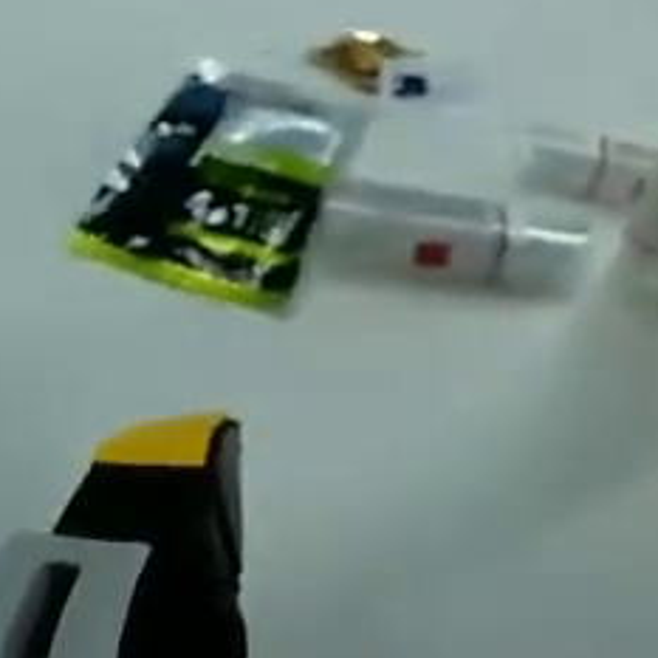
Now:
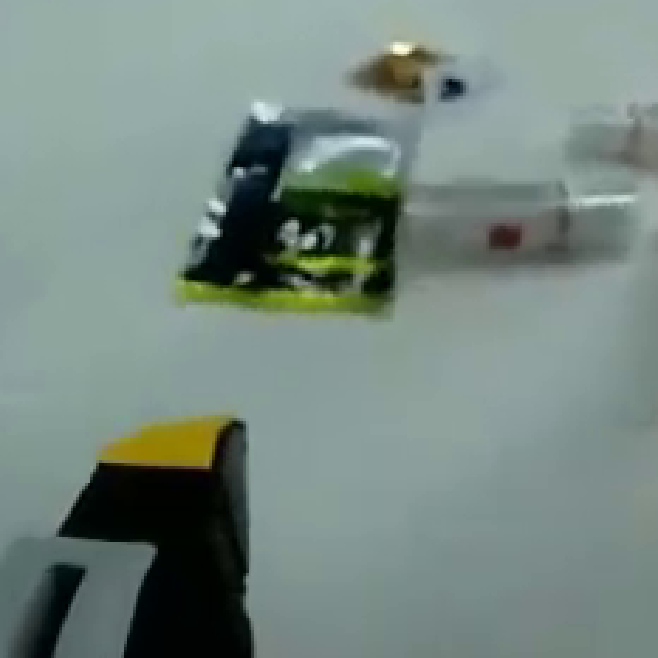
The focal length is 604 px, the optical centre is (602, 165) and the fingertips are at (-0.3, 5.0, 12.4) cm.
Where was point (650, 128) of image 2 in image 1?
[618, 165]
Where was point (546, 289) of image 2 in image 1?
[469, 319]
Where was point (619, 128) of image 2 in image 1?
[584, 159]
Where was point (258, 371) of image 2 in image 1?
[144, 347]
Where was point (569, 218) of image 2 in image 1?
[507, 248]
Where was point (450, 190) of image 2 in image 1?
[382, 192]
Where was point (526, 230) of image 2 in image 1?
[457, 251]
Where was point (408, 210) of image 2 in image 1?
[331, 205]
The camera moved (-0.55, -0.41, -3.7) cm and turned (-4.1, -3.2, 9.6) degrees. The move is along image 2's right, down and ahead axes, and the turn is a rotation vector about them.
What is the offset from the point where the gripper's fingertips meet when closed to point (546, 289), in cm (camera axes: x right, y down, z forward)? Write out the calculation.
In image 1: (469, 319)
Lens distortion: too large to triangulate
Depth by eye ≈ 29.5 cm
Right of the camera ≈ -2.8 cm
Down from the camera ≈ 6.2 cm
From the fingertips = (right, down, depth) - fingertips = (-2.8, 6.2, 29.5) - (-0.3, 5.0, 12.4) = (-2.5, 1.2, 17.1) cm
Would the fingertips close on that exact spot? no
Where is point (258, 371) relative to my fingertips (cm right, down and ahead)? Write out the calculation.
In image 1: (144, 347)
Lens distortion: too large to triangulate
Depth by eye ≈ 22.6 cm
Right of the camera ≈ -15.3 cm
Down from the camera ≈ 9.2 cm
From the fingertips = (right, down, depth) - fingertips = (-15.3, 9.2, 22.6) - (-0.3, 5.0, 12.4) = (-15.0, 4.2, 10.2) cm
Would the fingertips close on that exact spot? no
